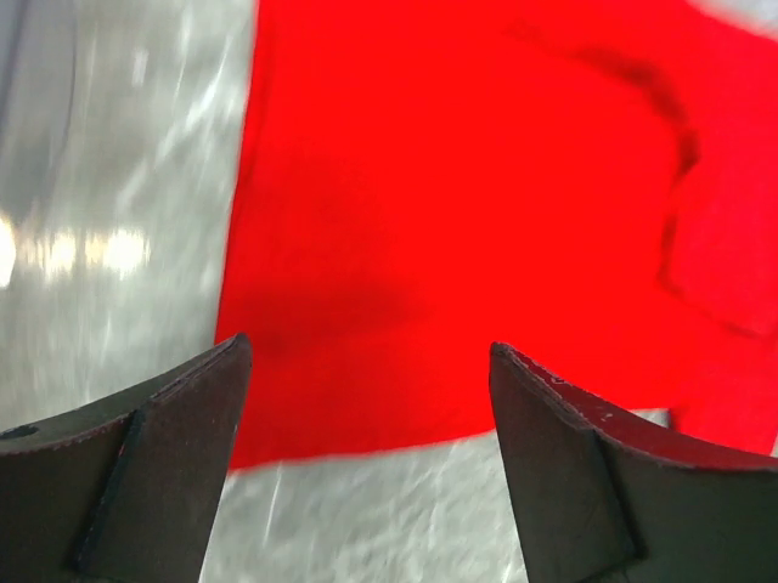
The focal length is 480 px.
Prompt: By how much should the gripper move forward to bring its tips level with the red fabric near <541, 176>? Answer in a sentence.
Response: Along where the gripper points, the separation between its tips and the red fabric near <541, 176> is 192 mm.

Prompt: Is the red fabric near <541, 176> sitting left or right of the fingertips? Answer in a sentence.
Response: In this image, the red fabric near <541, 176> sits on the gripper's right.

